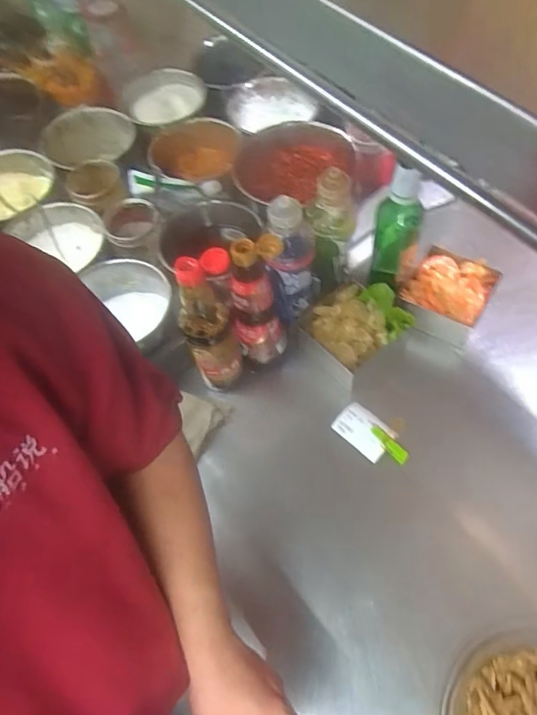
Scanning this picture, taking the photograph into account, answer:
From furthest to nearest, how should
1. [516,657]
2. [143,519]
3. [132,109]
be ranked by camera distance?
[132,109]
[516,657]
[143,519]

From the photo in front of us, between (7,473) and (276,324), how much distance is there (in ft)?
1.577

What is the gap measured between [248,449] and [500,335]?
1.387 ft

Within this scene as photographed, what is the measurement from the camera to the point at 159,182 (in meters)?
0.763

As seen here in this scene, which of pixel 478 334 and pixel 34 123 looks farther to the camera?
pixel 34 123

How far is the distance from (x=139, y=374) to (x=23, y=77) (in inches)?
35.64

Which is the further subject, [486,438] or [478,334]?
[478,334]

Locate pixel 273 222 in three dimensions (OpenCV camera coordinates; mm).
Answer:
(8, -165, 631)

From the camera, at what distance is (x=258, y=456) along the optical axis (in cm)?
70.5

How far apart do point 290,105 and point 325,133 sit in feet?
0.492

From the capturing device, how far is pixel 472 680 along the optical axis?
46.8 cm

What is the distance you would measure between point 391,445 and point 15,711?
1.639ft

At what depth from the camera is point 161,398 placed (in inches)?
16.84

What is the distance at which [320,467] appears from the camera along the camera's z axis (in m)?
0.696

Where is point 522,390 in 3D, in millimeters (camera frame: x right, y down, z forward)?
(380, 50, 712)

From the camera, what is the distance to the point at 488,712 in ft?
1.456

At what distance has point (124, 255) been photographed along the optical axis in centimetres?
78.9

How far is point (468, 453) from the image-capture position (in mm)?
690

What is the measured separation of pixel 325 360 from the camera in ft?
2.375

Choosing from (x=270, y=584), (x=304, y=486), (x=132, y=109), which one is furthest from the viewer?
(x=132, y=109)

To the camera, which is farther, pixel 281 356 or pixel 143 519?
pixel 281 356

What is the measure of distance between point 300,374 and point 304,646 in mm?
364

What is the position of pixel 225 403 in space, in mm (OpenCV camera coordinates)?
(-62, 70, 730)
